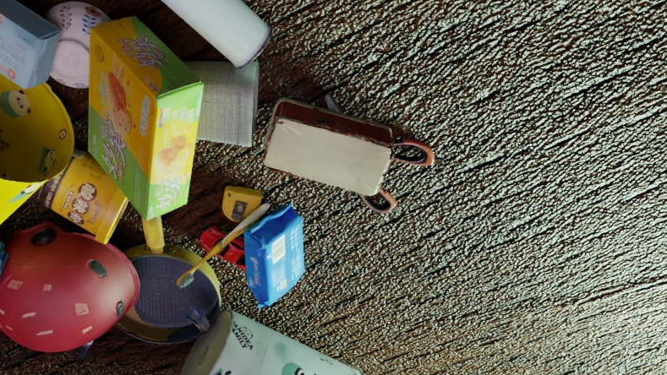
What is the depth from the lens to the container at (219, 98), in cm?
102.8
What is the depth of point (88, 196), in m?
1.061
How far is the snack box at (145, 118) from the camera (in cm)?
99.4
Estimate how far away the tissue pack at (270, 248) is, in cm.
118.2
